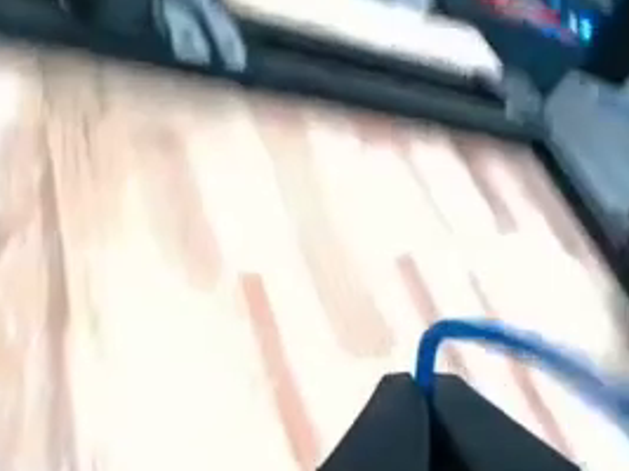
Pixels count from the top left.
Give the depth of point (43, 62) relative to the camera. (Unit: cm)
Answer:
45.1 centimeters
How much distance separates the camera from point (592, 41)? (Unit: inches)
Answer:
123.4 inches
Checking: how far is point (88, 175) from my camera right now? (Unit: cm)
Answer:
40.4 centimeters
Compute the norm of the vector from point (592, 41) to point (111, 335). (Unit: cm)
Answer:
317.1 centimeters
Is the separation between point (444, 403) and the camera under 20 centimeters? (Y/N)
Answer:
Y
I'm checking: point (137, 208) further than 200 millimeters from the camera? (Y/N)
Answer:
Y
